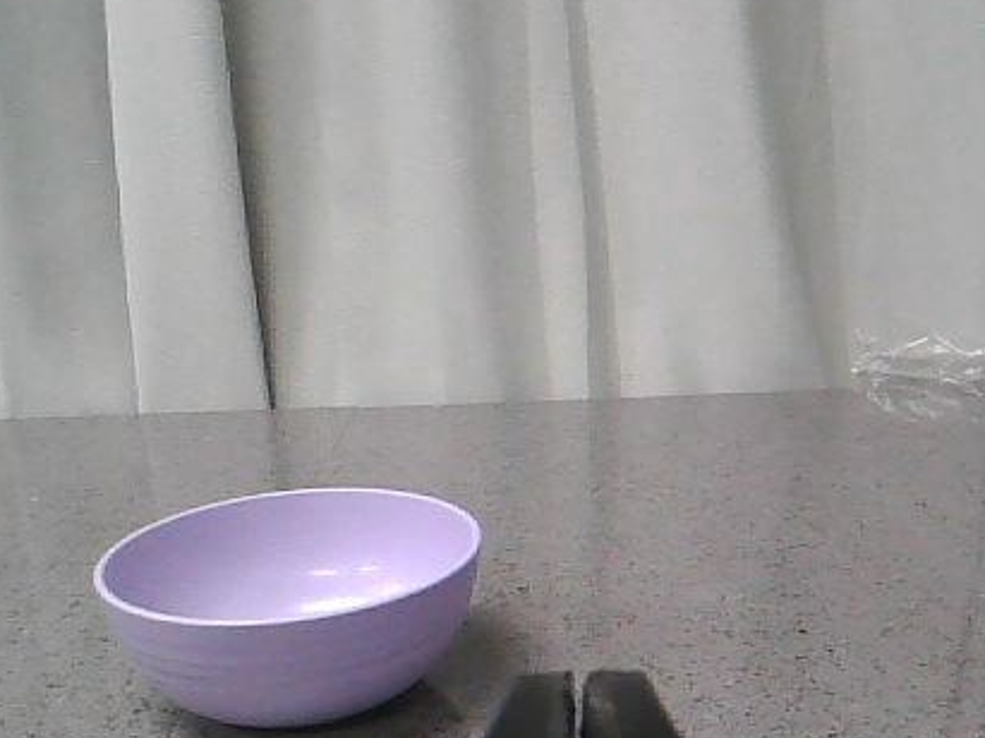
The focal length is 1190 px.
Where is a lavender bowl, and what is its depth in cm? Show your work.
Pixel: (319, 643)
Endpoints: (106, 607), (468, 607)
Size in pixels = 468 − 106 = 362 px
Actual size ≈ 11.6 cm
Depth = focal length × actual size ÷ size in pixels = 1190 × 11.6 ÷ 362 = 38.1 cm
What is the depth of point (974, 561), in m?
0.544
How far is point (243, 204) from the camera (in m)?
0.822
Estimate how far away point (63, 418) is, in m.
0.857
